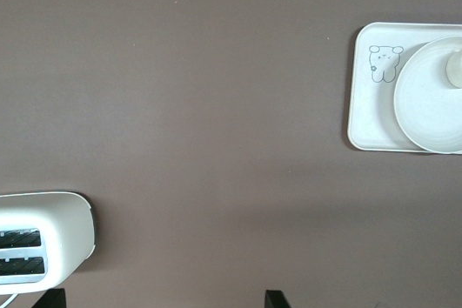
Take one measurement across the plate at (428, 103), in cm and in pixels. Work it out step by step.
Physical size ≈ 18.6 cm
Edges: (428, 43), (428, 150)
Size in pixels = 150 - 43 = 107 px
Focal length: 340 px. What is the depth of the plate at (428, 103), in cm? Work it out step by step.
Depth = focal length * physical size / size in pixels = 340 * 18.6 / 107 = 59.1 cm
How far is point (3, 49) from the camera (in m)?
0.607
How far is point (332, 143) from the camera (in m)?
0.616
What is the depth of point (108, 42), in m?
0.602
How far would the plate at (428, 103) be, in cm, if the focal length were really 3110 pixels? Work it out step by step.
Depth = focal length * physical size / size in pixels = 3110 * 18.6 / 107 = 540.6 cm
